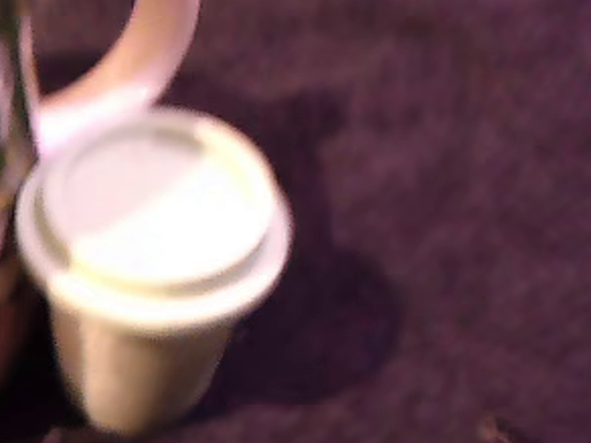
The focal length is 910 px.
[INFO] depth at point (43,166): 12.7cm
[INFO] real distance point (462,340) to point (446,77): 7.2cm
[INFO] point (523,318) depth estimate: 16.1cm
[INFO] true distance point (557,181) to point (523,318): 3.8cm
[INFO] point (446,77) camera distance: 20.7cm
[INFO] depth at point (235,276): 11.9cm
